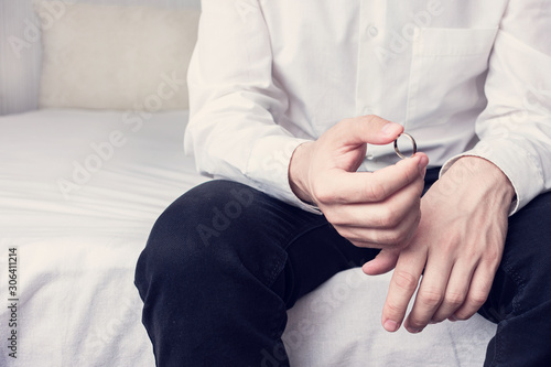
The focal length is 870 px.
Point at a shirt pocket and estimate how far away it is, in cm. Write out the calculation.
Position in the image: (446, 74)
Opposite edges: (419, 127), (472, 29)
Span in pixels = sqrt((472 - 419)**2 + (127 - 29)**2) = 111 px
True span ~ 13.8 cm
Distance from the camera = focal length * true span / span in pixels = 870 * 13.8 / 111 = 108.2 cm
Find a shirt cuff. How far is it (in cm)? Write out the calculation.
Position in the image: (509, 168)
Opposite edges: (473, 148), (540, 187)
Span in pixels = sqrt((540 - 473)**2 + (187 - 148)**2) = 78 px
True span ~ 8.2 cm
Distance from the camera = focal length * true span / span in pixels = 870 * 8.2 / 78 = 91.5 cm
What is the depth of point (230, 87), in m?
1.059
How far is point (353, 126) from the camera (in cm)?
79.4
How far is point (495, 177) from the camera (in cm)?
90.1
